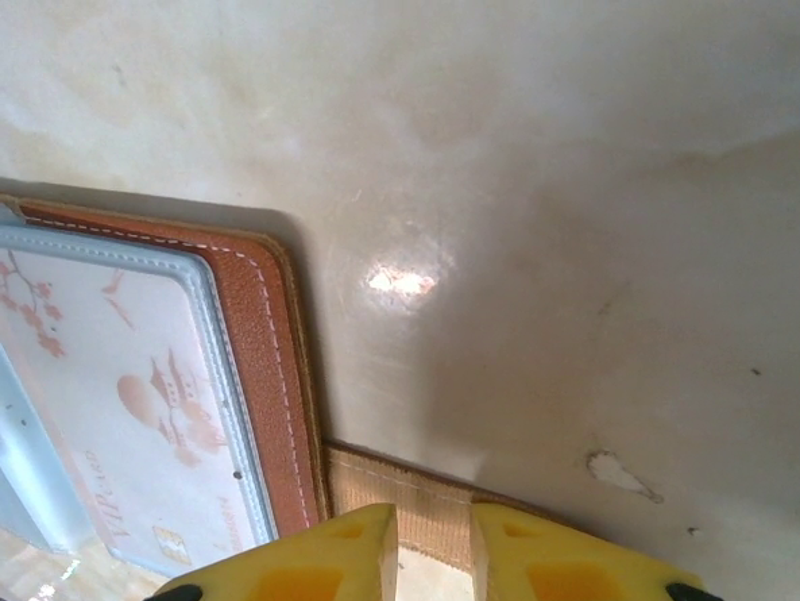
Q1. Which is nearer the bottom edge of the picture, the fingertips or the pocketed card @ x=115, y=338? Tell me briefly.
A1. The fingertips are nearer the bottom of the picture than the pocketed card @ x=115, y=338.

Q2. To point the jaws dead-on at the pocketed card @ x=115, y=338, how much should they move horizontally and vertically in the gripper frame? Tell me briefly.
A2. Go 5.8 cm to the left and 2.9 cm up.

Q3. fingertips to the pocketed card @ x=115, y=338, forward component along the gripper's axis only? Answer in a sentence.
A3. Projected onto the approach axis, the distance from the fingertips to the pocketed card @ x=115, y=338 comes to 1.7 cm.

